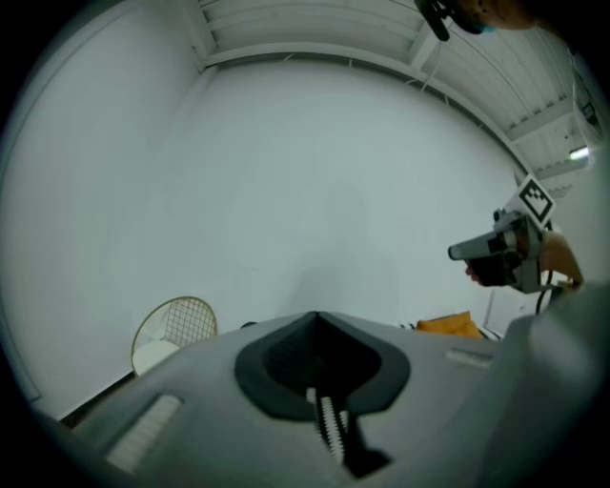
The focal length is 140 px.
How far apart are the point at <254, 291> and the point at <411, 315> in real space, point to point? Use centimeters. The distance is about 102.2 centimeters.
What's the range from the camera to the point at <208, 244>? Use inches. Its depth is about 29.9 inches.
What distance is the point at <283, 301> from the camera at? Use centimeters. It's roughly 78.3 centimeters from the lens.
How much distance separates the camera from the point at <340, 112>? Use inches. 34.5 inches or so.
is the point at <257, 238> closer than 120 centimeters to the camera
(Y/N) Y.
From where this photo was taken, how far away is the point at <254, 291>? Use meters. It's roughly 0.773 meters from the lens.
